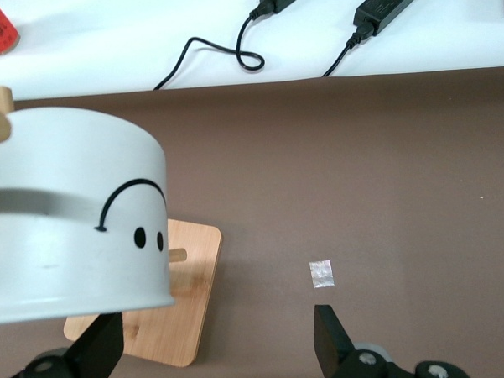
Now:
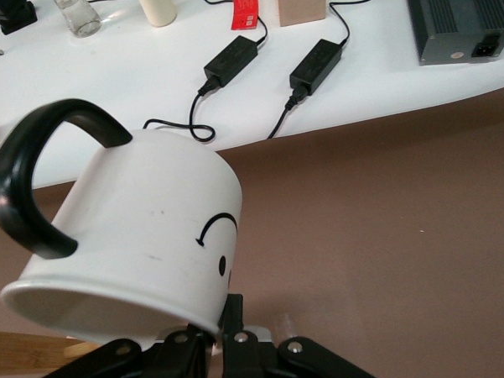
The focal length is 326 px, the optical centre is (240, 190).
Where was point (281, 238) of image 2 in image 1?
[327, 183]
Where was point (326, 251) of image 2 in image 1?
[375, 203]
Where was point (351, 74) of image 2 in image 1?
[425, 17]
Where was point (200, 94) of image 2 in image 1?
[251, 17]
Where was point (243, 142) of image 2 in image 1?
[295, 77]
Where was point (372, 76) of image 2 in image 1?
[449, 22]
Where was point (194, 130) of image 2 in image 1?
[242, 57]
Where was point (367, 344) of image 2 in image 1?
[407, 302]
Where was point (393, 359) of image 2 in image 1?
[433, 320]
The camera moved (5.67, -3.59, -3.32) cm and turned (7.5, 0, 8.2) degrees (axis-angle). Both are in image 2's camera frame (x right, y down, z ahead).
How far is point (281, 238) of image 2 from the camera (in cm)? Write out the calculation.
In image 1: (327, 183)
Lens distortion: small
Without the rotation = (327, 183) rotated by (-7.5, 0, -8.2) degrees = (328, 213)
Parallax in x = 328 - 281 = 47 px
Pixels from centre = 328 - 240 = 88 px
Depth = (focal length * move right - pixels from centre * move ahead) / parallax = (326 * 5.67 - 88 * (-3.32)) / 47 = (1848.42 - (-292.16)) / 47 = 2140.58 / 47 = 45.5 cm
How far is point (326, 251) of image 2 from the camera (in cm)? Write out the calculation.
In image 1: (375, 203)
Lens distortion: small
Without the rotation = (375, 203) rotated by (-7.5, 0, -8.2) degrees = (380, 226)
Parallax in x = 380 - 326 = 54 px
Pixels from centre = 380 - 240 = 140 px
Depth = (focal length * move right - pixels from centre * move ahead) / parallax = (326 * 5.67 - 140 * (-3.32)) / 54 = (1848.42 - (-464.8)) / 54 = 2313.22 / 54 = 42.8 cm
